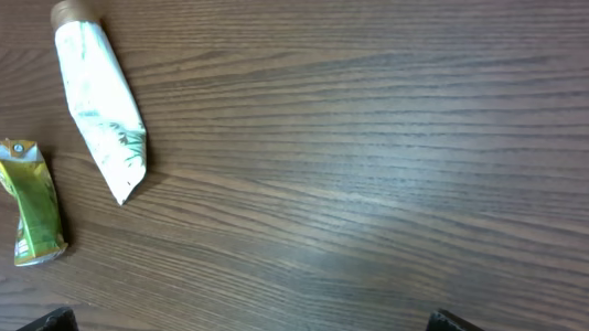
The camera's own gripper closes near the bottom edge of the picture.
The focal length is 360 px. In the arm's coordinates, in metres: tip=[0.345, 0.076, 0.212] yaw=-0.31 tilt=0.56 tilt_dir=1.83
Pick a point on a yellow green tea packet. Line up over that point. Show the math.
Yellow green tea packet: at (18, 164)
Going straight down, the gripper lands at: (334, 247)
Offset right in the image ≈ -0.323 m
Offset up in the image ≈ 0.077 m
Image right, in the arm's axes = (cos(yaw), sin(yaw)) = (cos(-0.31), sin(-0.31)) = (0.952, -0.305)
Image up, in the arm's axes = (-sin(yaw), cos(yaw)) = (0.305, 0.952)
Move = offset right × image right + offset up × image up = -0.323 × (0.952, -0.305) + 0.077 × (0.305, 0.952) = (-0.284, 0.172) m
Goal = tip + move = (0.345, 0.076) + (-0.284, 0.172) = (0.061, 0.248) m
Length of the move = √((-0.284)² + 0.172²) = 0.332 m
Already lined up (within 0.02 m)? 0.332 ≥ 0.02, so no
